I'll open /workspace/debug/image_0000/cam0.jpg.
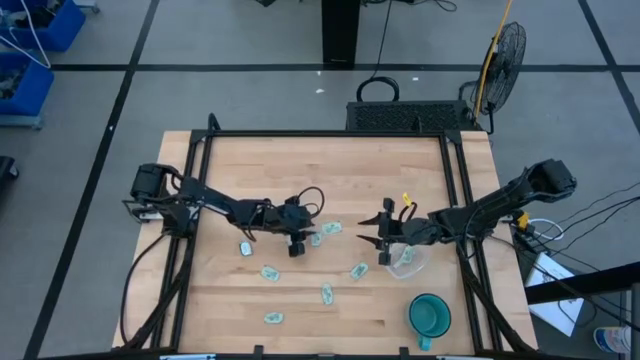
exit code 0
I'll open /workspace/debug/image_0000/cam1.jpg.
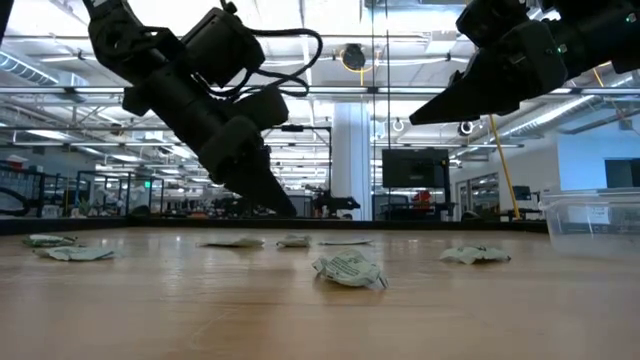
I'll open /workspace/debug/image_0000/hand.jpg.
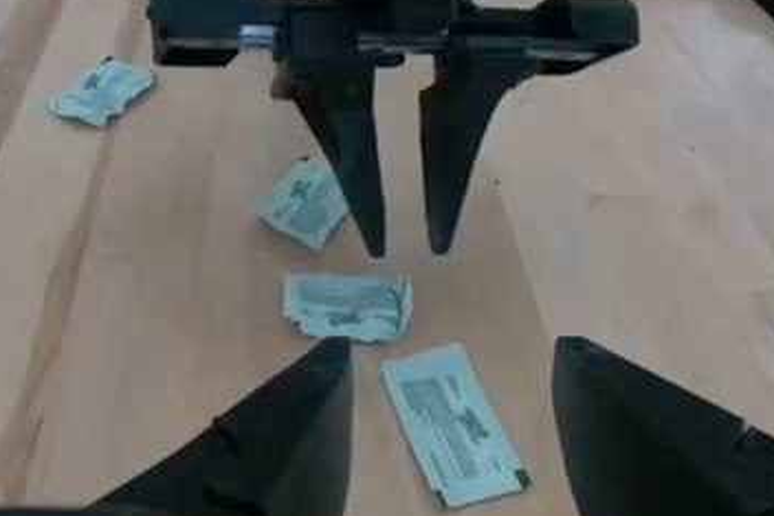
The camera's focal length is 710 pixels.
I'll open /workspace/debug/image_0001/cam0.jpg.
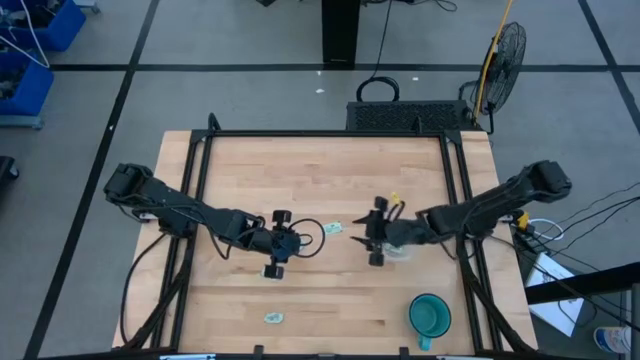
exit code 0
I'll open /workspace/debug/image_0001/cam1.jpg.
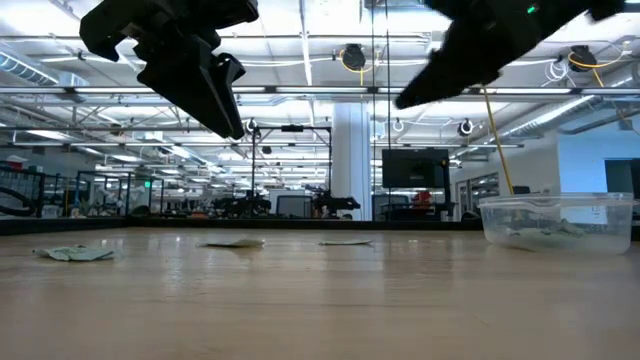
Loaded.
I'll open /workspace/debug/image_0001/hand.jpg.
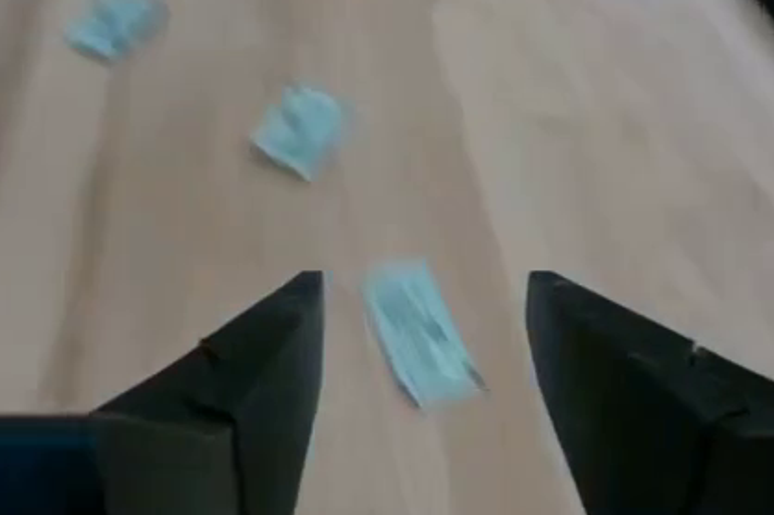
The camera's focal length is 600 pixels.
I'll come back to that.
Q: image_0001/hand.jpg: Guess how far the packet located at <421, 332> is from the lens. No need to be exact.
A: 261 mm
